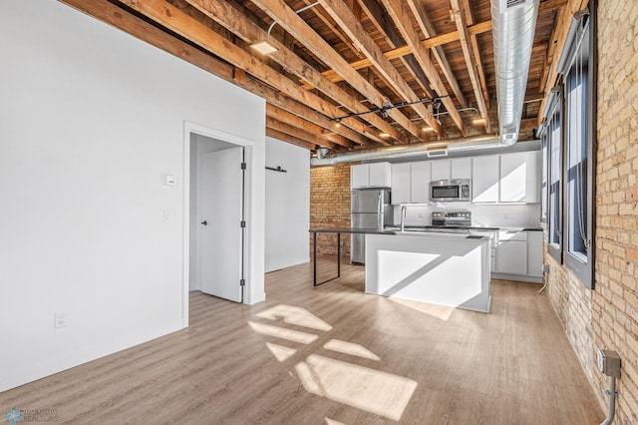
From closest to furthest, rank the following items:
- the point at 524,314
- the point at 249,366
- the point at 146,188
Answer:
the point at 249,366, the point at 146,188, the point at 524,314

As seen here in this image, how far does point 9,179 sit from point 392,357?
3134 mm

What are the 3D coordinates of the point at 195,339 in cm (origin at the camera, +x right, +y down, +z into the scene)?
(-118, 122, 294)

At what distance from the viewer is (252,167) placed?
13.3ft

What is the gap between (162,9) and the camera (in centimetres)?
249

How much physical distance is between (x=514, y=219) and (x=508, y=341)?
151 inches

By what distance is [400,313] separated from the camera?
3686 millimetres

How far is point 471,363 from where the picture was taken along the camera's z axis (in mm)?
2477

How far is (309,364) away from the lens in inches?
97.0

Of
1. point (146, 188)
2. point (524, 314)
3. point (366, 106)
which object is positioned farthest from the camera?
point (366, 106)

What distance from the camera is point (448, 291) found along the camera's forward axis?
13.0 ft

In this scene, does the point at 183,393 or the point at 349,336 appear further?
the point at 349,336

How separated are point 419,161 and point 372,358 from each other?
5.21m

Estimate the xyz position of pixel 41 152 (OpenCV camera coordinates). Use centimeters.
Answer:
(-204, -44, 225)

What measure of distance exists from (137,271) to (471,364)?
118 inches

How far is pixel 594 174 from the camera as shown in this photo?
1969 mm

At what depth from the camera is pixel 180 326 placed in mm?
3197

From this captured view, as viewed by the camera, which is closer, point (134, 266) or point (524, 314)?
point (134, 266)

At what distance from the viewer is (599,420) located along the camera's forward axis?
180 centimetres

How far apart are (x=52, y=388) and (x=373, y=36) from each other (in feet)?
13.6

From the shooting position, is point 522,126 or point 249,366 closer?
point 249,366

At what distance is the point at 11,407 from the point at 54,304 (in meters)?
0.66

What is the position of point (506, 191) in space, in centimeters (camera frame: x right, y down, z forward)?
(349, -40, 571)
